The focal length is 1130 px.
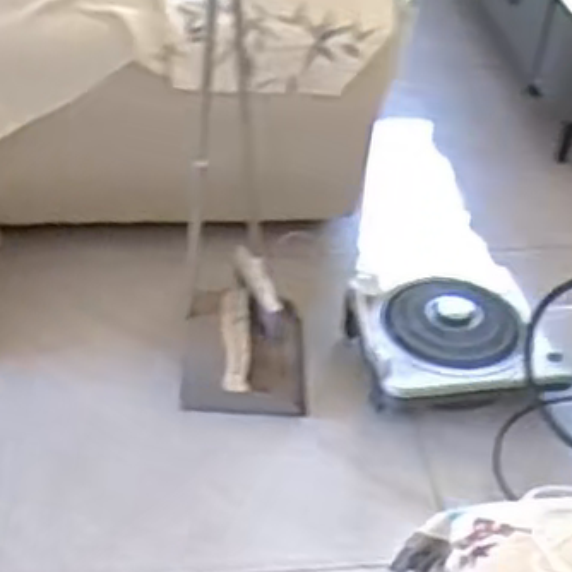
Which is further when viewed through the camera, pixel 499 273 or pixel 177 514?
pixel 499 273

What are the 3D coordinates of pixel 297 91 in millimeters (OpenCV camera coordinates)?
(19, -350, 2052)

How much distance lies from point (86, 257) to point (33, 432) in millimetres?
382

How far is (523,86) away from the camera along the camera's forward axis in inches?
111.67

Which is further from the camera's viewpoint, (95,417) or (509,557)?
(95,417)

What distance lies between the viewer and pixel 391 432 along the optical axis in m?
2.009

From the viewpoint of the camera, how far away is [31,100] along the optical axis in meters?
2.004

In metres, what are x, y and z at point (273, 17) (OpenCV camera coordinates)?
(-0.024, -0.477, 2.033)

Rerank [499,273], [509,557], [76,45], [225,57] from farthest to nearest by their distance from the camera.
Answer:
[499,273] > [76,45] > [225,57] > [509,557]

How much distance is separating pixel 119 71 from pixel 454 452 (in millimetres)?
891

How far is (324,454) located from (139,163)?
0.633 meters

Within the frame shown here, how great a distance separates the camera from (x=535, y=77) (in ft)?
9.006

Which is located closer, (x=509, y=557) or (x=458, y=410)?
(x=509, y=557)

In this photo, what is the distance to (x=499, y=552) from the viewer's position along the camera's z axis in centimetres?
133.3

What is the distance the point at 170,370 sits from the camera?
6.536 ft

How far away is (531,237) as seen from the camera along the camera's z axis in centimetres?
271.9

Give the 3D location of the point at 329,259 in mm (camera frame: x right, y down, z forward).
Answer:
(85, -52, 2225)

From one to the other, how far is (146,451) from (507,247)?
127.3 cm

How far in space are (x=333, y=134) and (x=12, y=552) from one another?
0.932m

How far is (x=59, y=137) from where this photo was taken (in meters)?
2.061

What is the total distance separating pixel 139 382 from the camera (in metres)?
1.999

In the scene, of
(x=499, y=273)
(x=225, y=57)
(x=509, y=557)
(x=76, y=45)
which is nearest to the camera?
(x=509, y=557)

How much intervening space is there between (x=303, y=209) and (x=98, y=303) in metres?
0.423
